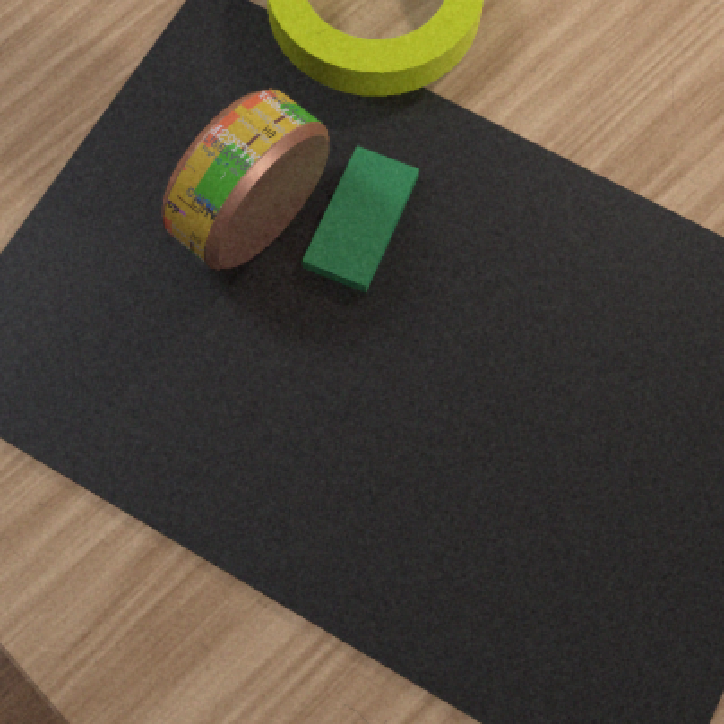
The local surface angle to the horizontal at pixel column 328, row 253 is 0 degrees.
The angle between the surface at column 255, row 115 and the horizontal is 18 degrees.
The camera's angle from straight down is 19 degrees.
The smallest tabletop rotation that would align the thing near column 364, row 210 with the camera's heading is 20 degrees.
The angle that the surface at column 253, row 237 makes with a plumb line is 0 degrees.
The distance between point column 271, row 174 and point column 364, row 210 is 7.8 cm.
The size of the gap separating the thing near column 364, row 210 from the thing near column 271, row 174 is 1.1 cm.
